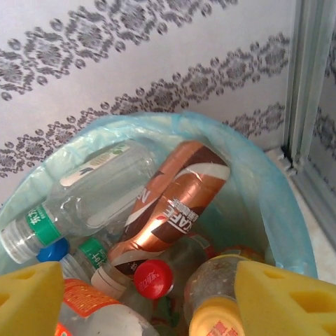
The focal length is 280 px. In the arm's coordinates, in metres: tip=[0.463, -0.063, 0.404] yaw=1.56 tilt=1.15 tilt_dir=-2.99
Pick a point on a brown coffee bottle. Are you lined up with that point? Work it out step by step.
Brown coffee bottle: at (175, 203)
Where the gripper would land, going straight down: (192, 315)
Gap right in the image: about -0.013 m
Gap up in the image: about 0.098 m
Image right, in the arm's axes = (cos(yaw), sin(yaw)) = (cos(1.56), sin(1.56)) = (0.011, 1.000)
Image up, in the arm's axes = (-sin(yaw), cos(yaw)) = (-1.000, 0.011)
Move = gap right * image right + gap up * image up = -0.013 * (0.011, 1.000) + 0.098 * (-1.000, 0.011) = (-0.098, -0.012) m
Target = tip + move = (0.463, -0.063) + (-0.098, -0.012) = (0.365, -0.075) m
Distance to move = sqrt((-0.098)^2 + (-0.012)^2) = 0.099 m
Lined up (within 0.02 m)? 0.099 >= 0.02, so no
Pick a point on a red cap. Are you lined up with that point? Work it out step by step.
Red cap: at (153, 279)
Where the gripper would land, going straight down: (192, 315)
Gap right in the image: about -0.036 m
Gap up in the image: about 0.037 m
Image right, in the arm's axes = (cos(yaw), sin(yaw)) = (cos(1.56), sin(1.56)) = (0.011, 1.000)
Image up, in the arm's axes = (-sin(yaw), cos(yaw)) = (-1.000, 0.011)
Move = gap right * image right + gap up * image up = -0.036 * (0.011, 1.000) + 0.037 * (-1.000, 0.011) = (-0.037, -0.036) m
Target = tip + move = (0.463, -0.063) + (-0.037, -0.036) = (0.426, -0.099) m
Distance to move = sqrt((-0.037)^2 + (-0.036)^2) = 0.052 m
Lined up (within 0.02 m)? 0.052 >= 0.02, so no
